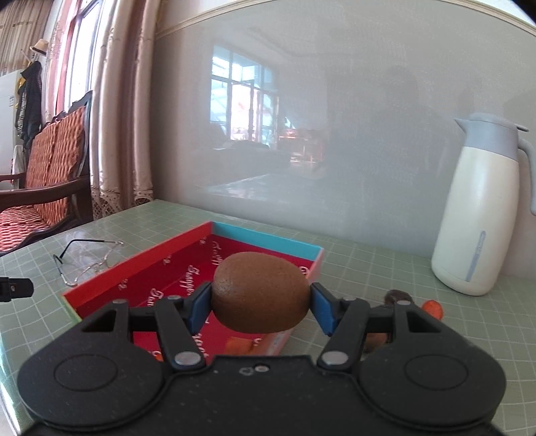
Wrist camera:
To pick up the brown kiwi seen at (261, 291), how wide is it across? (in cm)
4.7 centimeters
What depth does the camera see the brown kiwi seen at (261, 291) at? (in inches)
4.3 inches
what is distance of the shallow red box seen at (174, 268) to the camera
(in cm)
29.5 centimeters
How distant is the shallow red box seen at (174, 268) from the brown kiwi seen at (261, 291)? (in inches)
8.6 inches
